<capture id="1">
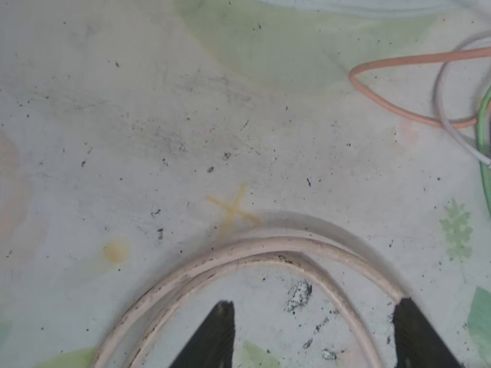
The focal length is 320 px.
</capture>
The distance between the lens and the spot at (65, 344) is 20 cm.
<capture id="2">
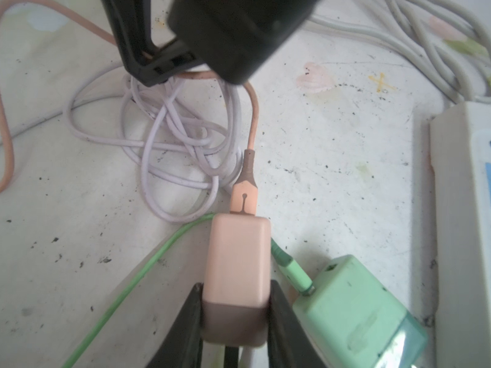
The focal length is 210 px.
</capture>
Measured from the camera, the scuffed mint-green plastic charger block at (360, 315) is 10 cm away.
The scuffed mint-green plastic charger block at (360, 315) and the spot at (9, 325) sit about 17 cm from each other.
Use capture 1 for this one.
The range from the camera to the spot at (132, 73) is 20 cm.
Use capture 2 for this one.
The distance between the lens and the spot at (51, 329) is 10 cm.
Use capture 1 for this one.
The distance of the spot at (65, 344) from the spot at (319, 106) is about 18 cm.
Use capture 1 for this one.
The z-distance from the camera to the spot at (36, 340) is 20 cm.
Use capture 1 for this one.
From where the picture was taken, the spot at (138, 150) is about 20 cm away.
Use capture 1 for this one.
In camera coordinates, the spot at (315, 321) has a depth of 19 cm.
